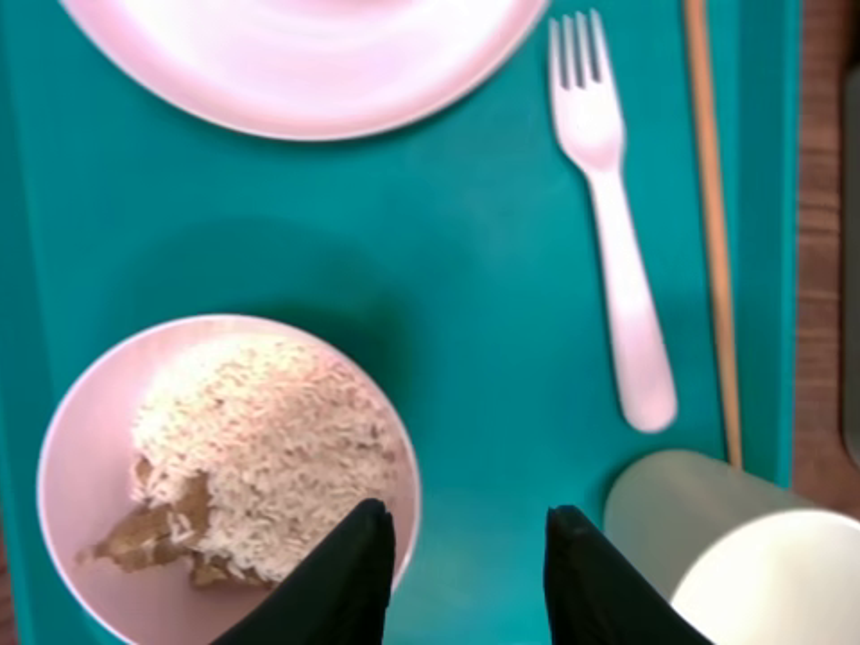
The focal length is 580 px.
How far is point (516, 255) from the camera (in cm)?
23.3
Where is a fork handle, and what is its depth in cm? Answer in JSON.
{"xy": [645, 387], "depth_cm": 23.6}
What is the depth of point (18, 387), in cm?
21.3
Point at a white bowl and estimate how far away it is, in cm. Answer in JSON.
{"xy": [144, 602], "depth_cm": 20.3}
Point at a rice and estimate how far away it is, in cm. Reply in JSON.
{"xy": [264, 414], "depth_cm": 22.0}
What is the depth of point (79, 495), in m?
0.194
